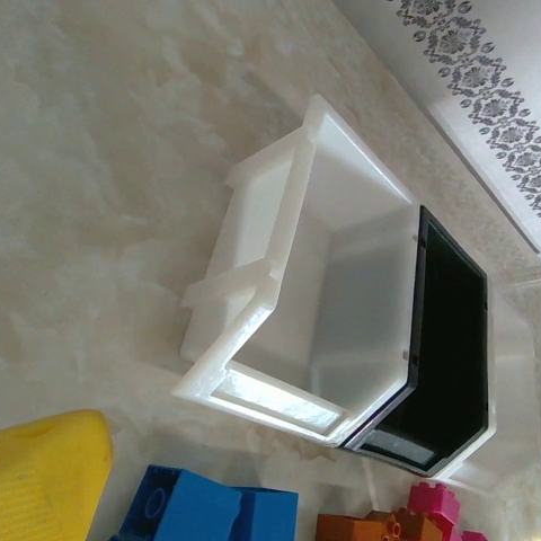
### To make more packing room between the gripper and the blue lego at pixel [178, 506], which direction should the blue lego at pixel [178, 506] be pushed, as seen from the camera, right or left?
left

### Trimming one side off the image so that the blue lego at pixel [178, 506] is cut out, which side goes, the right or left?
left

